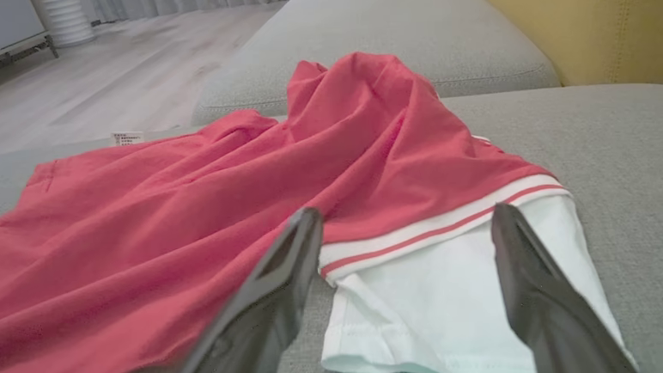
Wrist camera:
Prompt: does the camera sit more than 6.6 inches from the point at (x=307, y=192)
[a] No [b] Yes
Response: [b] Yes

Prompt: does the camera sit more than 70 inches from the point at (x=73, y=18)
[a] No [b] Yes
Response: [b] Yes

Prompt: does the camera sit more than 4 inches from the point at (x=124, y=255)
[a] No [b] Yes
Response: [b] Yes

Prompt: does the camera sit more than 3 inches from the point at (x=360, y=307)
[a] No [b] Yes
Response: [b] Yes

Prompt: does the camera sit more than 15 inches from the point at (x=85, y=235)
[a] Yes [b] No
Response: [b] No

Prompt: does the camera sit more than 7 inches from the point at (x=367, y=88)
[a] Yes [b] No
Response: [a] Yes

